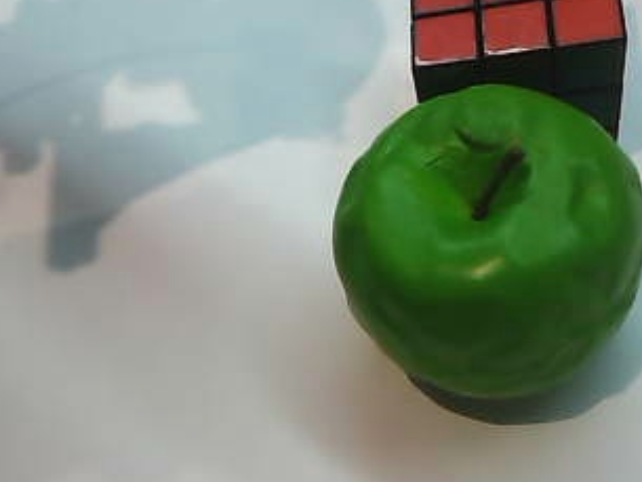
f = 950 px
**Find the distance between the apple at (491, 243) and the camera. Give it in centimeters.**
Looks like 22.5 cm.

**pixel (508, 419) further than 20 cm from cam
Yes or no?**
yes

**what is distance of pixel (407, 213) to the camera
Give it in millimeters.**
Maybe 235 mm.

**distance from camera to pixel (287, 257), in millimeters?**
The camera is 317 mm from pixel (287, 257).

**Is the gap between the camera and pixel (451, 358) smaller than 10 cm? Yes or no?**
no

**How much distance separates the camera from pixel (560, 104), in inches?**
Estimated at 9.7 in.

